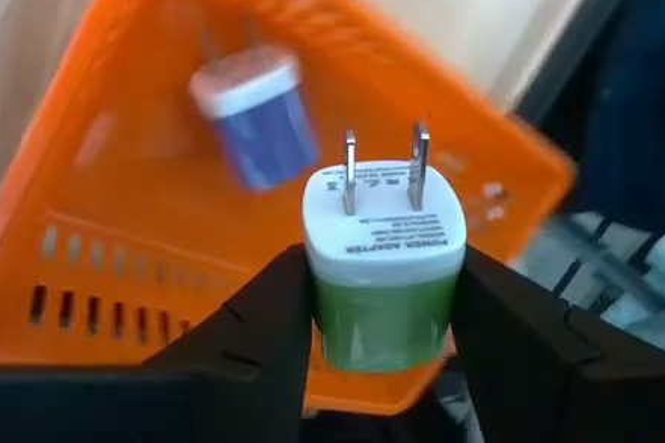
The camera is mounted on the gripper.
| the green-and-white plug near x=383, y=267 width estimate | 3 cm |
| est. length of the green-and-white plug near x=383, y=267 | 4 cm |
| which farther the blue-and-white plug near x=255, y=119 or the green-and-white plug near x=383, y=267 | the blue-and-white plug |
